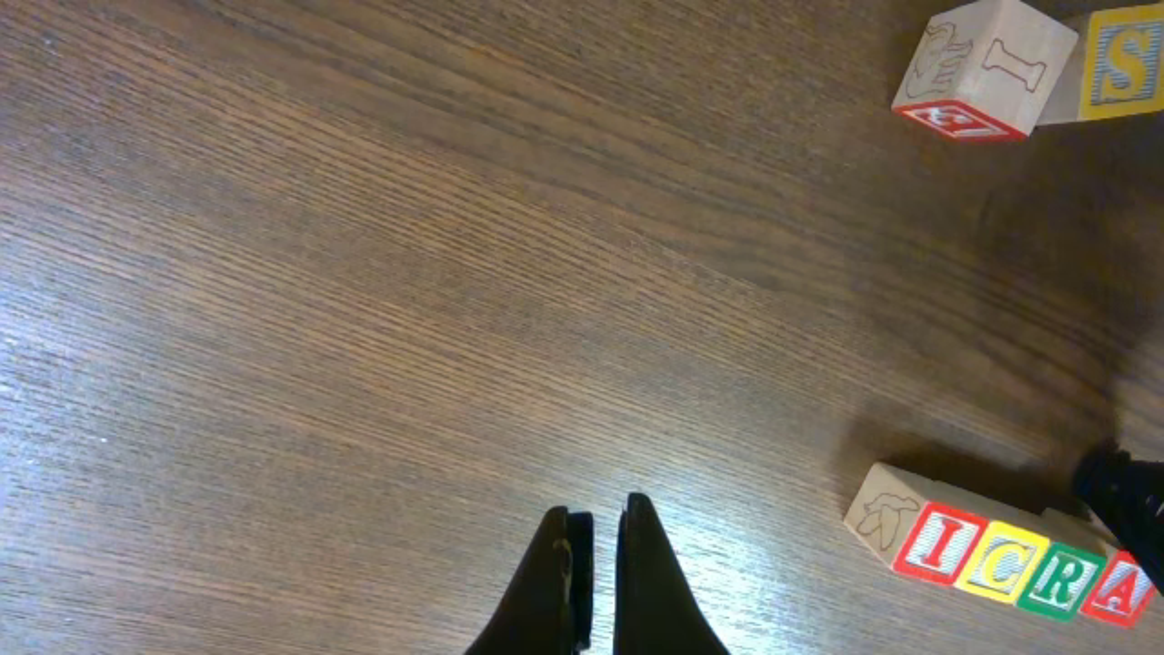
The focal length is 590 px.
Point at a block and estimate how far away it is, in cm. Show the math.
Location: (995, 48)
Edge pixels: (922, 40), (1047, 100)
Span in pixels = sqrt((1047 - 922)**2 + (100 - 40)**2) = 139 px
Actual span ~ 4.1 cm
Depth = focal length * actual span / span in pixels = 590 * 4.1 / 139 = 17.4 cm
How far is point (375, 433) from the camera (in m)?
0.198
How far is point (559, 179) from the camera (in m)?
0.187
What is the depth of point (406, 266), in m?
0.186
